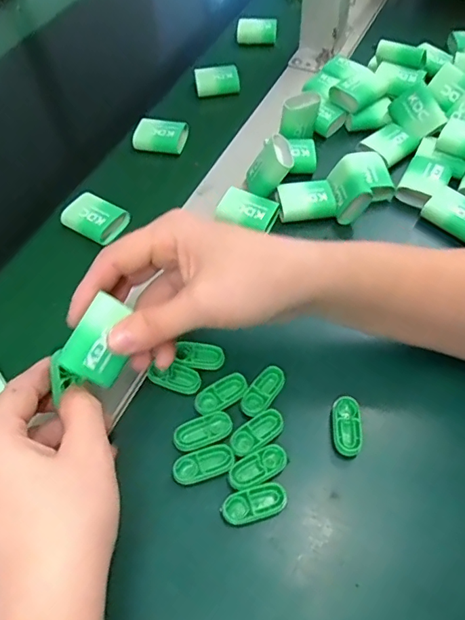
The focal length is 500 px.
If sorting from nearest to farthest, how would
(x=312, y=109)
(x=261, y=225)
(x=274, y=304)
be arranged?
1. (x=274, y=304)
2. (x=261, y=225)
3. (x=312, y=109)

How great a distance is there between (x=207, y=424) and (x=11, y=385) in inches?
4.30

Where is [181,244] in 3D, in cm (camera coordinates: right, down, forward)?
(-2.6, -3.3, 25.0)

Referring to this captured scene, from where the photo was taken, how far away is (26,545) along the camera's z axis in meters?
0.185

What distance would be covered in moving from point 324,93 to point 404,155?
3.78 inches

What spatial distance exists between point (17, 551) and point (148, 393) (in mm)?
126

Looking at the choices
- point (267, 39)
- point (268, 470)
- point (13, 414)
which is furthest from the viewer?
point (267, 39)

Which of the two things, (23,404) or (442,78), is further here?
(442,78)

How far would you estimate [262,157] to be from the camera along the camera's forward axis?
1.261 feet

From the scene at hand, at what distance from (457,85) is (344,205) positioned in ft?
0.568

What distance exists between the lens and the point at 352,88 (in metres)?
0.432

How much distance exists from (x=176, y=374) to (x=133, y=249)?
3.51 inches

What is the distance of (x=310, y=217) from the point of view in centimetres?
37.8

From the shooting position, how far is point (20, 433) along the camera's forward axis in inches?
8.48

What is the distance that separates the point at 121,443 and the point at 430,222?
0.278 meters

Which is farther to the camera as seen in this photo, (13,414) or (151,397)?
(151,397)

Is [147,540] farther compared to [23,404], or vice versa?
[147,540]

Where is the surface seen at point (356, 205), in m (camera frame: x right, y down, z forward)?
(0.093, -0.078, 0.371)

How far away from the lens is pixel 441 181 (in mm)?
385

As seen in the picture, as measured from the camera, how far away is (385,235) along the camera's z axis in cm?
39.6

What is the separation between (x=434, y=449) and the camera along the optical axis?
30.1cm

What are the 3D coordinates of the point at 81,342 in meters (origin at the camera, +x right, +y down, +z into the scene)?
(-0.076, 0.017, 0.249)

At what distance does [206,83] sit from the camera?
485mm
